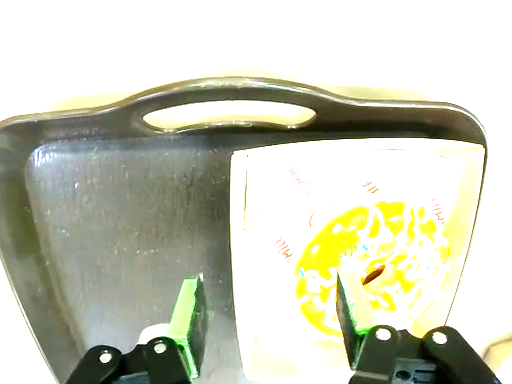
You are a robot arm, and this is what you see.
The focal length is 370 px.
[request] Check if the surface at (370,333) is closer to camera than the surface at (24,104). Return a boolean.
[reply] True
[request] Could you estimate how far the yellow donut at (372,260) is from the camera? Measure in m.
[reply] From where the picture was taken, the yellow donut at (372,260) is about 0.178 m away.
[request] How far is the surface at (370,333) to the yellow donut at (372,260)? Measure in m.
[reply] The vector from the surface at (370,333) to the yellow donut at (372,260) has a length of 0.077 m.
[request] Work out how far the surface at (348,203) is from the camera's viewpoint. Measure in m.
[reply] In camera coordinates, the surface at (348,203) has a depth of 0.184 m.
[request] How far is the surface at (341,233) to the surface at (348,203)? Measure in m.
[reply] The distance of the surface at (341,233) from the surface at (348,203) is about 0.017 m.
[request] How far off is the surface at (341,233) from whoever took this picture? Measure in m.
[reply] The distance between the lens and the surface at (341,233) is 0.177 m.
